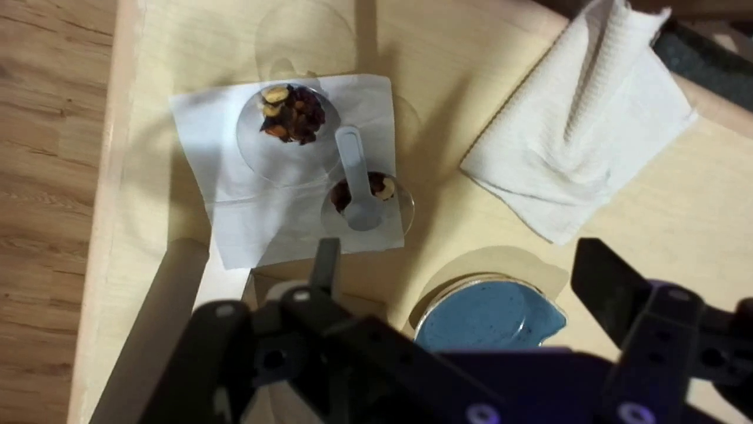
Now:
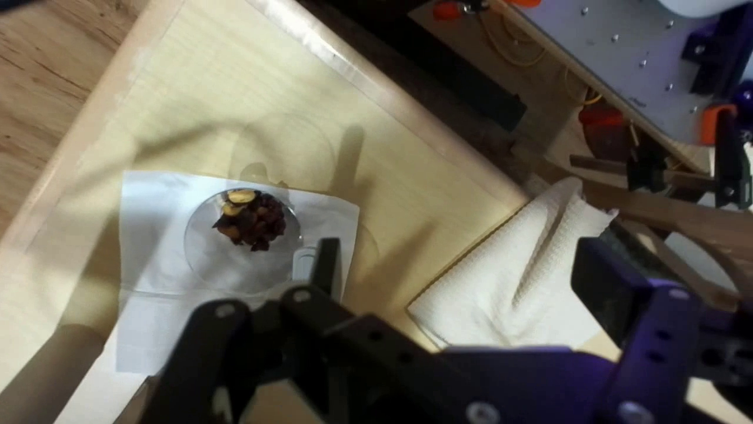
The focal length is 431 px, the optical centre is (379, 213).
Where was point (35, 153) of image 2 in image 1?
[97, 109]
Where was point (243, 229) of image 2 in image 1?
[287, 126]
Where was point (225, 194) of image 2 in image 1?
[261, 96]
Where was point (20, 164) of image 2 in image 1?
[90, 122]
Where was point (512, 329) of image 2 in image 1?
[568, 163]
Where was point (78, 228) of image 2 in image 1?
[152, 157]
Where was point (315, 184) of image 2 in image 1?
[341, 65]
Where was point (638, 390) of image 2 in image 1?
on the gripper
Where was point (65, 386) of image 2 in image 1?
[189, 285]
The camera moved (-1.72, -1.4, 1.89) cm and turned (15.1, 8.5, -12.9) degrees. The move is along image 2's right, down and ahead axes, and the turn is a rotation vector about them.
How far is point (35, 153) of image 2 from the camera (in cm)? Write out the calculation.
Same point in image 1: (97, 109)
Lens distortion: small
Without the rotation = (97, 109) rotated by (-15.1, -8.5, 12.9) degrees = (34, 148)
Parallax in y = 148 - 153 = -5 px, too small to triangulate
Depth ≈ 105.7 cm
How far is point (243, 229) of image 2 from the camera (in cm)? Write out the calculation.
Same point in image 1: (287, 126)
Lens distortion: small
Without the rotation = (287, 126) rotated by (-15.1, -8.5, 12.9) degrees = (231, 213)
Parallax in y = 213 - 229 = -16 px
Pixels from centre = 213 - 213 = 0 px
Depth = (focal length * move down - pixels from centre * move ahead) / parallax = (431 * (-1.4) - 0 * 1.89) / (-16) = (-603.4 - 0) / (-16) = -603.4 / (-16) = 37.7 cm
